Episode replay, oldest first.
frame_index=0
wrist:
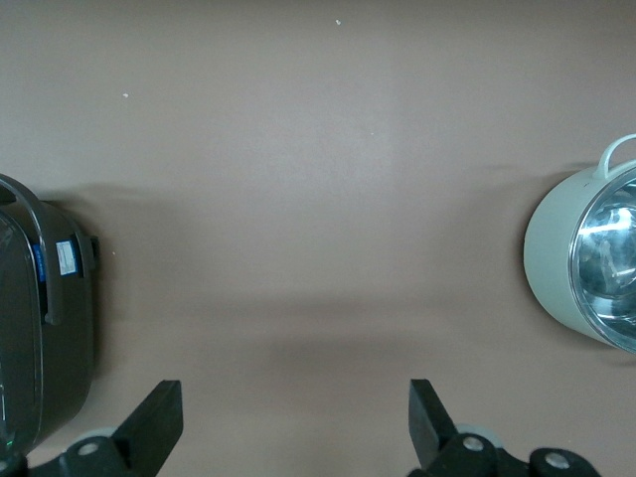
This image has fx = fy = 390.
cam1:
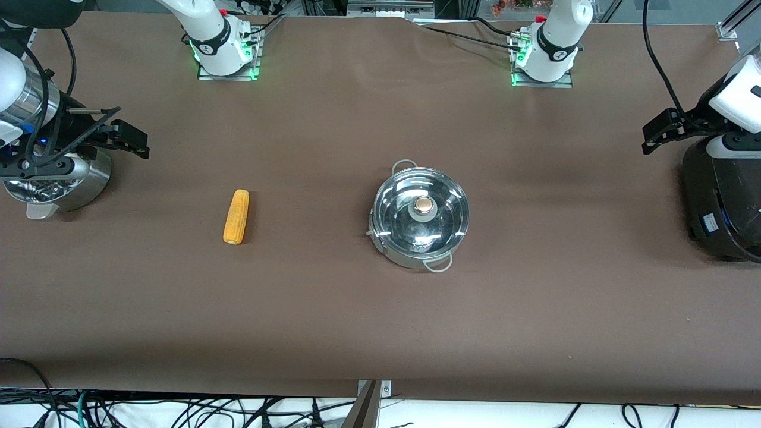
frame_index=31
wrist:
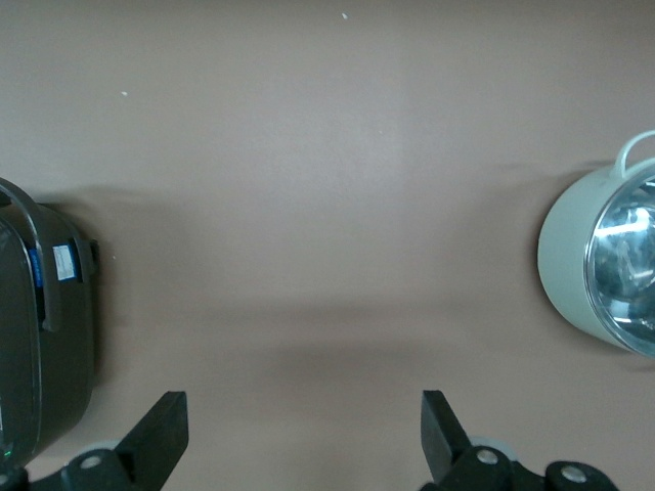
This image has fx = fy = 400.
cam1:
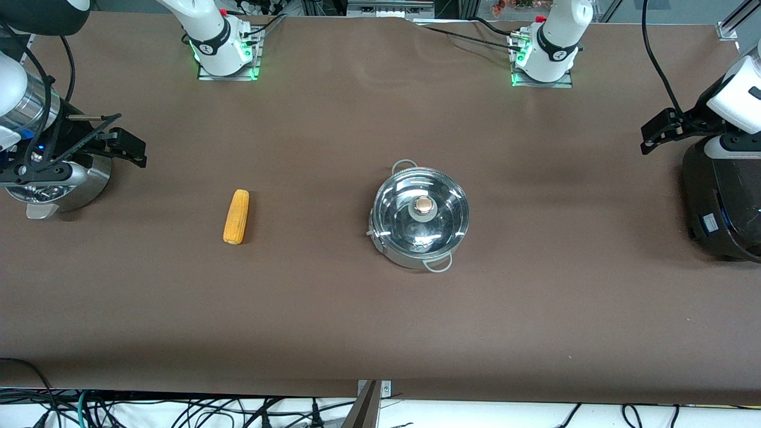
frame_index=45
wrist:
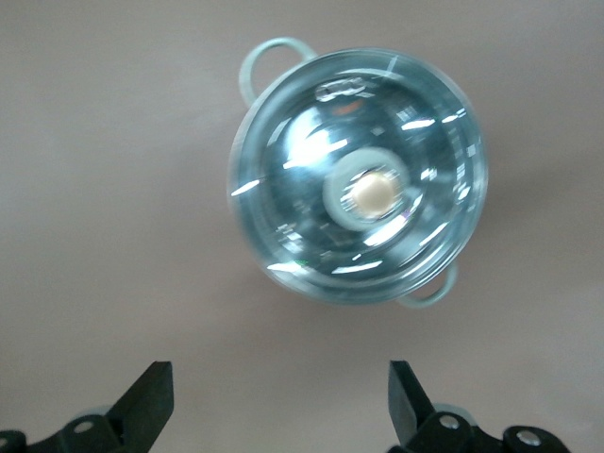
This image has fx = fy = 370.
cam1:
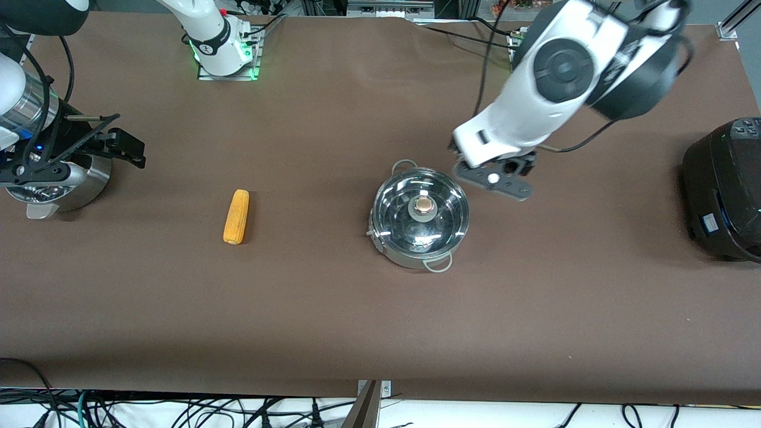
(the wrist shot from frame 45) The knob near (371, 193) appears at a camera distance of 283 mm.
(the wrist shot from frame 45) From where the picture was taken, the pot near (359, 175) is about 288 mm away.
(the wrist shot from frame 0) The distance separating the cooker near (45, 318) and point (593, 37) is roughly 825 mm.
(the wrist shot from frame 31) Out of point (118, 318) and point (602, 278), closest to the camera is point (602, 278).
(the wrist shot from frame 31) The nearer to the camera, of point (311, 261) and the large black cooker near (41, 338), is the large black cooker near (41, 338).
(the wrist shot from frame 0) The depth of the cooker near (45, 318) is 464 mm.
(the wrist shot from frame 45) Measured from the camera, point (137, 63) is 421 mm away.
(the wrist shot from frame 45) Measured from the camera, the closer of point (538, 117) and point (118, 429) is point (118, 429).
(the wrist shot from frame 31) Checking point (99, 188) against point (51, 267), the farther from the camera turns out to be point (99, 188).
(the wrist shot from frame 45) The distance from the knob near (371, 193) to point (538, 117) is 338 mm.
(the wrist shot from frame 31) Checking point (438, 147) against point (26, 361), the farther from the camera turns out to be point (438, 147).
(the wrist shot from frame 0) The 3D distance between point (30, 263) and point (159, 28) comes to 378 mm.
